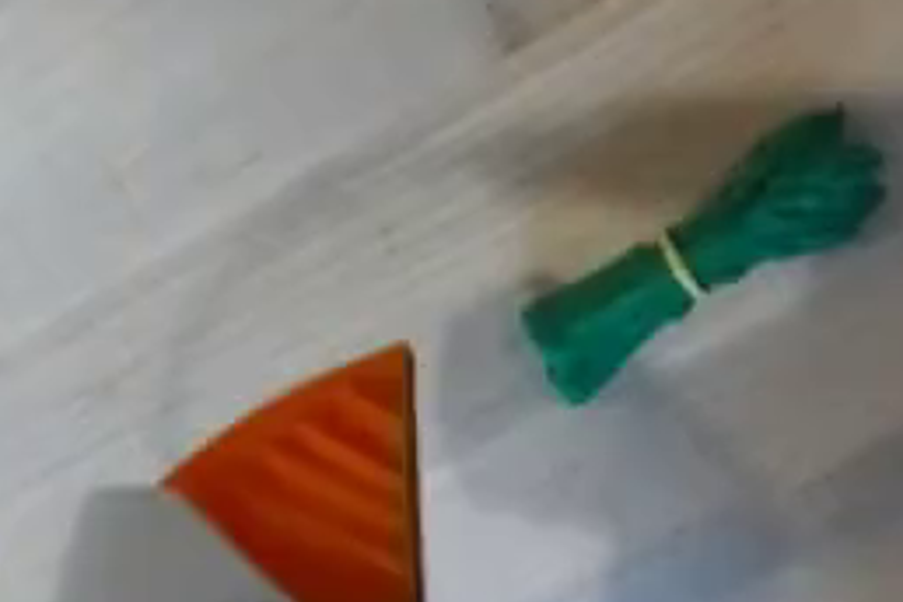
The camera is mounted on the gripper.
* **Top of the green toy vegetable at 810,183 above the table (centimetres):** 3
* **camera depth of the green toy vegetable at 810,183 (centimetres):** 31
